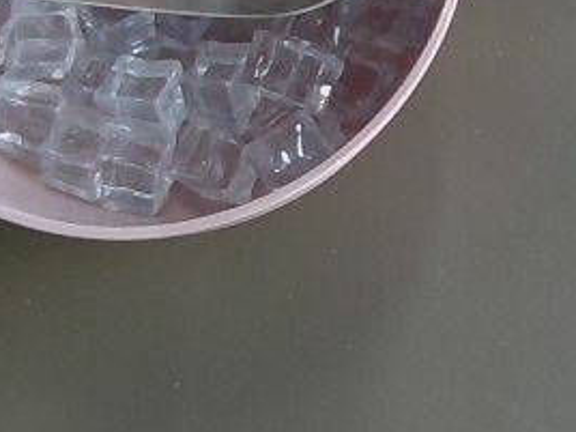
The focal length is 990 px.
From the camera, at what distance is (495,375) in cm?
35.7

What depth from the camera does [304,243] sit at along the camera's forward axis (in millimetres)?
375

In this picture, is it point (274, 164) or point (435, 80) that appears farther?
point (435, 80)

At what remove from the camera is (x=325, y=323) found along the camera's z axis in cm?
36.8

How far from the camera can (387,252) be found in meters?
0.37

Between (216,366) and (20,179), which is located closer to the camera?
(20,179)

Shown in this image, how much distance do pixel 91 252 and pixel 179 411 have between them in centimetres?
6.9

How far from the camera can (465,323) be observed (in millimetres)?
362

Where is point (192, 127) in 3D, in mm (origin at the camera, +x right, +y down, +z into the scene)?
(-31, -29, 333)

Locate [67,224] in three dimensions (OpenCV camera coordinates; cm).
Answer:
(-6.2, 0.2, 28.8)

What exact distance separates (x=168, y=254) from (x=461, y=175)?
115 mm

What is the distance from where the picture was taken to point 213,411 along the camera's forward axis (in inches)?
14.46

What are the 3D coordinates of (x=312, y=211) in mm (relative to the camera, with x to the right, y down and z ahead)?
(10, -2, 377)

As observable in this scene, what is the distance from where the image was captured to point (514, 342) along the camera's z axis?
1.176 feet

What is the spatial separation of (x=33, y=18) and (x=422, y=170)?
0.15 meters

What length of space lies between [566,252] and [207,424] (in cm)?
14.6

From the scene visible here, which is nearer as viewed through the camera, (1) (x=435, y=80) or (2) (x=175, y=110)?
(2) (x=175, y=110)

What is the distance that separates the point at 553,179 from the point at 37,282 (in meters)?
0.20

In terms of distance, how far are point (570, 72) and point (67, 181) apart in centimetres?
19.0

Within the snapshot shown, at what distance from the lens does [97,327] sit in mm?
378

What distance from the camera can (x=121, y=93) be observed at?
335 mm
